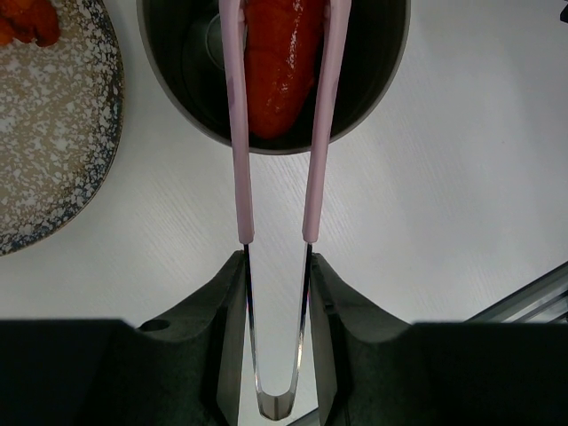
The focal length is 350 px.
| fingertip distance (the speckled plate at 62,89) | 8.6 inches. |
| fingertip distance (the food at 285,35) | 3.4 inches. |
